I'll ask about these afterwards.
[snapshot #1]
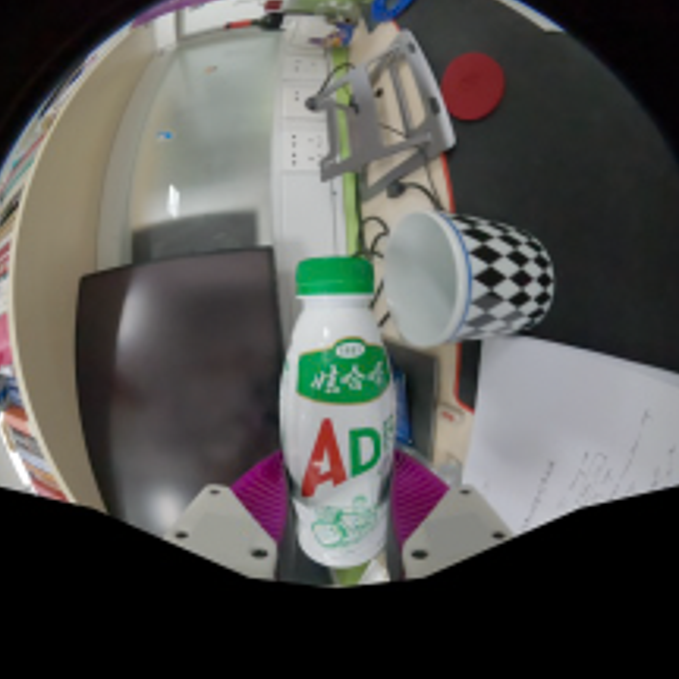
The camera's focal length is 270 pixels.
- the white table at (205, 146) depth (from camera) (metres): 0.34
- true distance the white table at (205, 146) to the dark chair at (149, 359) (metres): 0.37
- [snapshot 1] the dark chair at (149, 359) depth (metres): 0.28
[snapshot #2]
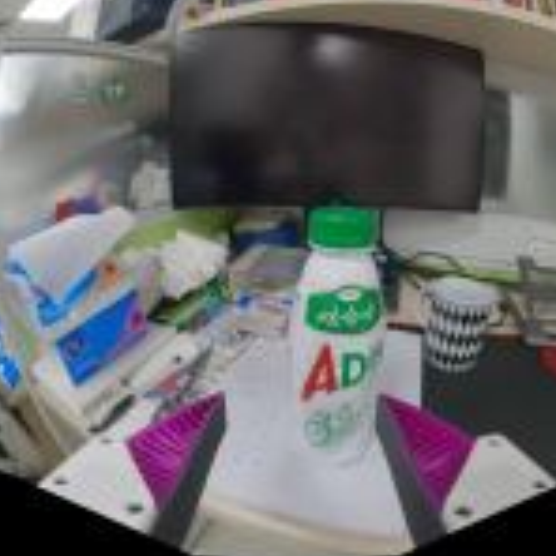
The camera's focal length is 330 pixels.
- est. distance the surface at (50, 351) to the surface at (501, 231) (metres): 0.77
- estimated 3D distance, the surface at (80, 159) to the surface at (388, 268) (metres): 0.52
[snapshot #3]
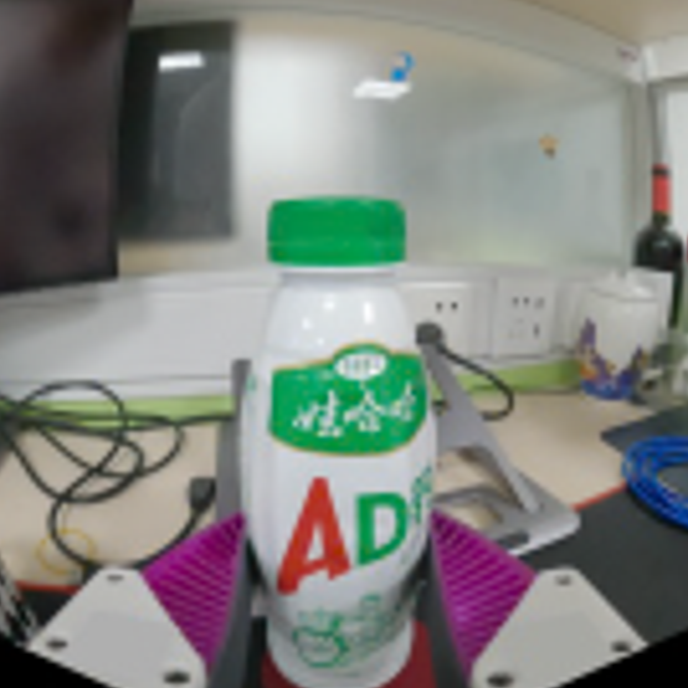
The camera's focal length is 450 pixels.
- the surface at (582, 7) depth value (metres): 0.36
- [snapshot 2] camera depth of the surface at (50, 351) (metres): 0.31
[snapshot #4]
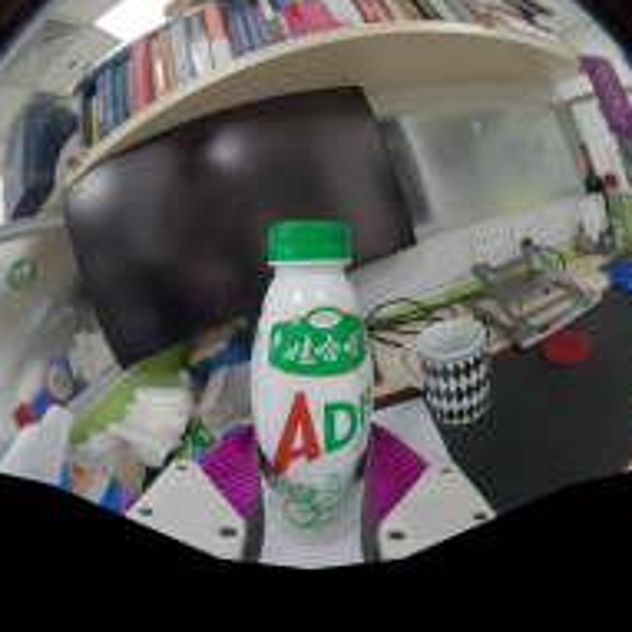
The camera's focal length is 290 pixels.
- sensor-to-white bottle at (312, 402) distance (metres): 0.10
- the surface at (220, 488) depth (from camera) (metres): 0.08
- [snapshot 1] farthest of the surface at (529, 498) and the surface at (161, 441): surface at (161, 441)
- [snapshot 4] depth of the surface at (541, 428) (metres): 0.20
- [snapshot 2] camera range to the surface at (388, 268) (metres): 0.56
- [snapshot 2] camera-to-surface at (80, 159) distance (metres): 0.37
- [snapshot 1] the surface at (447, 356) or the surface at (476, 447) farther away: surface at (447, 356)
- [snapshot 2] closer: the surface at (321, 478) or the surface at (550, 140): surface at (321, 478)
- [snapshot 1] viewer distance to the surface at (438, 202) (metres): 0.24
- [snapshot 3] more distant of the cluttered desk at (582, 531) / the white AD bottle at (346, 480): cluttered desk
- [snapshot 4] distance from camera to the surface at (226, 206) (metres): 0.38
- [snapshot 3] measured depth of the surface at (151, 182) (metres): 0.38
